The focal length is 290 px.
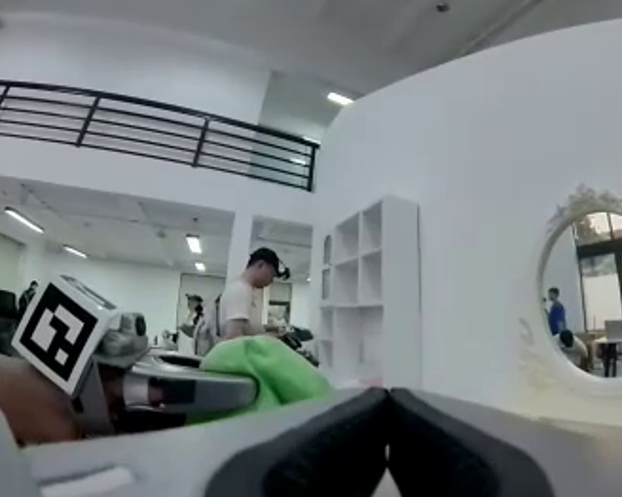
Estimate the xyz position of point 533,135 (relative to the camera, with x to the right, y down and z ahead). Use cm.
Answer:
(97.6, -52.6, 96.9)

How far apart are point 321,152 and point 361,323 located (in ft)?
8.333

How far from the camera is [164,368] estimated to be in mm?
224

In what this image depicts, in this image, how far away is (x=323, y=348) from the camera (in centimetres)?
230.0

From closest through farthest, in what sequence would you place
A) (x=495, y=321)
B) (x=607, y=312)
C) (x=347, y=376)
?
(x=607, y=312) → (x=495, y=321) → (x=347, y=376)

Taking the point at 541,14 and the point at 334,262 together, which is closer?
the point at 334,262

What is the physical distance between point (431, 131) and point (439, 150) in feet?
0.646

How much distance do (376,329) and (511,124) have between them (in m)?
1.637

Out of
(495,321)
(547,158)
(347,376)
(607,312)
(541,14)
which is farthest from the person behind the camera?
(541,14)

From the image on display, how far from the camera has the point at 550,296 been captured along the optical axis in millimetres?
843

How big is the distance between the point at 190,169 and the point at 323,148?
174.9 cm

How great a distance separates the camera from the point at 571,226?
79.0 centimetres

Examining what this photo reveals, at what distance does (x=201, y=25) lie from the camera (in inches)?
152.83

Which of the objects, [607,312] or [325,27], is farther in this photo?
[325,27]

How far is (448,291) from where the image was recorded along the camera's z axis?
1393 mm

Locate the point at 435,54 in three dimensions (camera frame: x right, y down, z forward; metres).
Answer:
(2.164, -3.745, 4.389)

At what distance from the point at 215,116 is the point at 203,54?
4.331 feet

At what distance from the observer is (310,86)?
4782 mm

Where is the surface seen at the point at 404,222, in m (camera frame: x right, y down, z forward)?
(0.580, -0.162, 1.700)

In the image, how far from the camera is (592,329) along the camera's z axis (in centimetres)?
67.2

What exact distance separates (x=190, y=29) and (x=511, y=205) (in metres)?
5.188

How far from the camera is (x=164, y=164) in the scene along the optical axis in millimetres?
3508

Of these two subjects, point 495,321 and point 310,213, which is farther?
point 310,213
